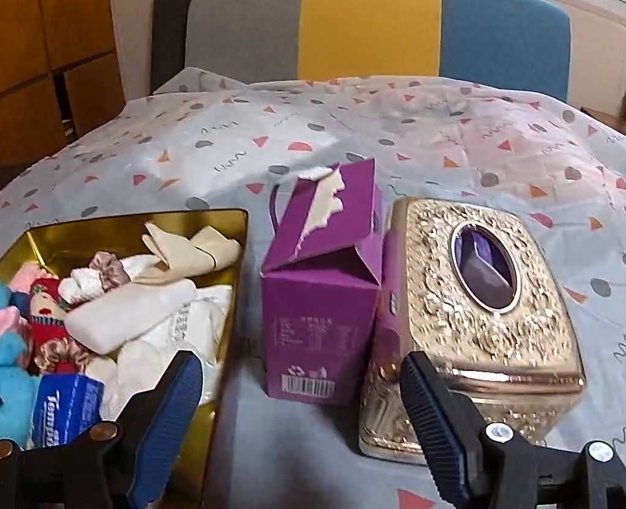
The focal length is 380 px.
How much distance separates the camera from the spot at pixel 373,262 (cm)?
18 centimeters
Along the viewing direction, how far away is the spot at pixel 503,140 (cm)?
56 centimeters
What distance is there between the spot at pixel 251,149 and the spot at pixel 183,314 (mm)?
361 millimeters
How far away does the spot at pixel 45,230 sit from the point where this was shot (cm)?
35 centimeters
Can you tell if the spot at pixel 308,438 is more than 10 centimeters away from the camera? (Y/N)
Y
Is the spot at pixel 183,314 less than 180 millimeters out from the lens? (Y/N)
N
